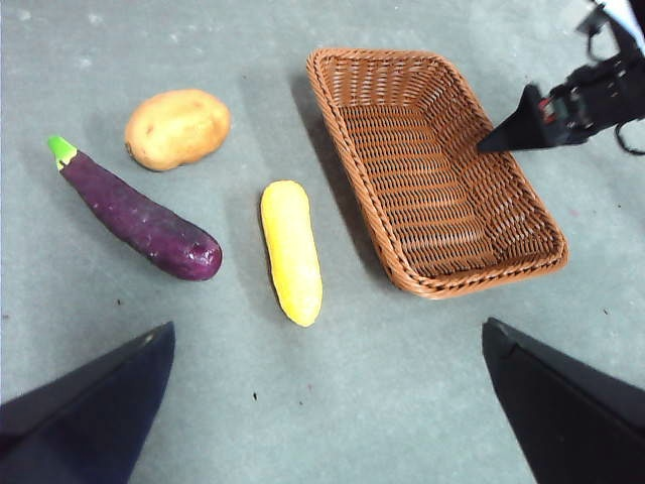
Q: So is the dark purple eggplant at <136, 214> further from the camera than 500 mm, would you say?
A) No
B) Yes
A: A
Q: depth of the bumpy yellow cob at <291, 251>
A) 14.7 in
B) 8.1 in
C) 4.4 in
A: A
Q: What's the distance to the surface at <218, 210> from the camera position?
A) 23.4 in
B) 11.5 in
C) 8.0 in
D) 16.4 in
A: D
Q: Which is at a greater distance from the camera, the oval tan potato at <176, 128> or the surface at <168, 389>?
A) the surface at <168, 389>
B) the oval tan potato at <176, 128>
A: B
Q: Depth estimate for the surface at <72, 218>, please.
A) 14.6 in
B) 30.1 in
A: A
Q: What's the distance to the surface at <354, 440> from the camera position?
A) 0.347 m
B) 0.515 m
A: A
